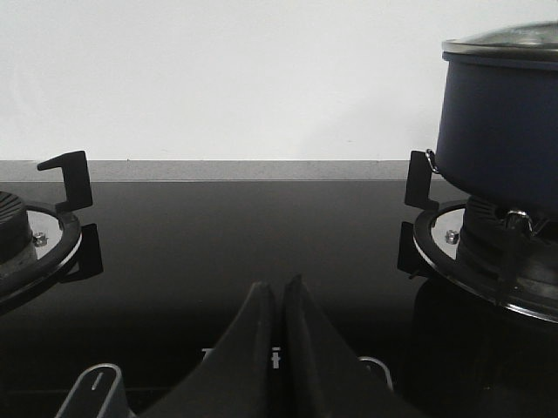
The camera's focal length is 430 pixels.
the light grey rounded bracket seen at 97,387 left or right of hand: Left.
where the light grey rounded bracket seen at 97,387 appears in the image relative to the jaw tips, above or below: Below.
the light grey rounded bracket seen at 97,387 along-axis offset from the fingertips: 1.0 inches.
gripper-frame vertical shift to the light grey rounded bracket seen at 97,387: Down by 1.9 inches.
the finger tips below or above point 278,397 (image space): Above.
